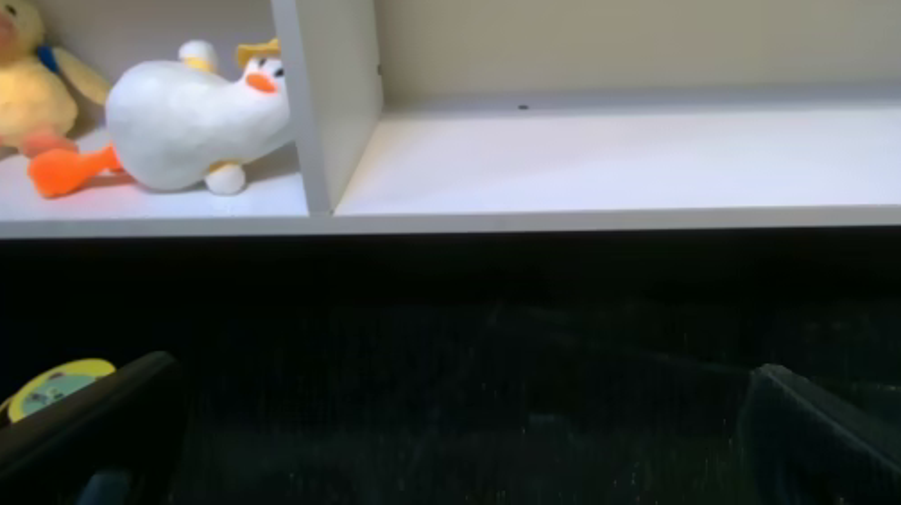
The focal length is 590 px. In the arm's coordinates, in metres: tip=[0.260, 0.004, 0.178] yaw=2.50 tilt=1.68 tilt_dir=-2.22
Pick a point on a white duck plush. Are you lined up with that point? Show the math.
White duck plush: at (188, 120)
Spot straight below the gripper: below the image
Offset right in the image ≈ -0.173 m
Offset up in the image ≈ 0.219 m
Image right, in the arm's axes = (cos(yaw), sin(yaw)) = (cos(2.50), sin(2.50)) = (-0.801, 0.598)
Image up, in the arm's axes = (-sin(yaw), cos(yaw)) = (-0.598, -0.801)
Move = offset right × image right + offset up × image up = -0.173 × (-0.801, 0.598) + 0.219 × (-0.598, -0.801) = (0.008, -0.279) m
Goal = tip + move = (0.260, 0.004) + (0.008, -0.279) = (0.268, -0.275) m
Distance to move = √(0.008² + (-0.279)²) = 0.279 m
Lined up (within 0.02 m)? 0.279 ≥ 0.02, so no
